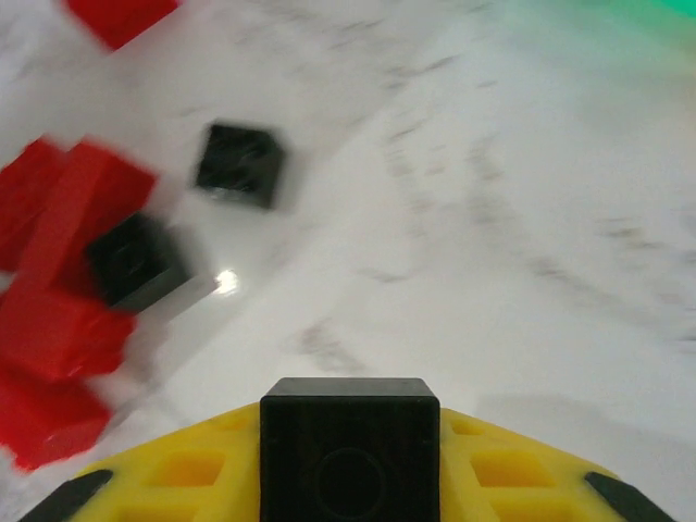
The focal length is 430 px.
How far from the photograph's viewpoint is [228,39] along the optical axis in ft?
0.697

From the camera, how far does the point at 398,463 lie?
0.072 metres

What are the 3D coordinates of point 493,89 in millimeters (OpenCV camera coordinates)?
(62, -75, 182)

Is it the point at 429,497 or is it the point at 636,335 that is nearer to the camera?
the point at 429,497

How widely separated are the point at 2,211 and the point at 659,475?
28.8 centimetres

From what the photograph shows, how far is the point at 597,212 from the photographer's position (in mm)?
165

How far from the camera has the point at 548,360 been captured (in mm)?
160

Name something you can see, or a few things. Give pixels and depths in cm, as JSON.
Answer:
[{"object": "black lego", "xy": [350, 435], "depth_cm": 7.4}]

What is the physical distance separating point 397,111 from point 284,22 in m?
0.076

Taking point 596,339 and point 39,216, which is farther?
point 39,216

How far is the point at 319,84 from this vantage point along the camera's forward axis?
0.198m

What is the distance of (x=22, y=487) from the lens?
0.636 ft

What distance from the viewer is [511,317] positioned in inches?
6.52

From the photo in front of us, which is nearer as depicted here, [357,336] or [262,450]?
[262,450]

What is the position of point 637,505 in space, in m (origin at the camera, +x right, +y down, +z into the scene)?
(0.038, 0.032, 0.056)

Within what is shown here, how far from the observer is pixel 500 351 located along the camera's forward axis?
16.4cm

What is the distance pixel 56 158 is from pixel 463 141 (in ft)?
0.606

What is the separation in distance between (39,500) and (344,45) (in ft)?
0.820
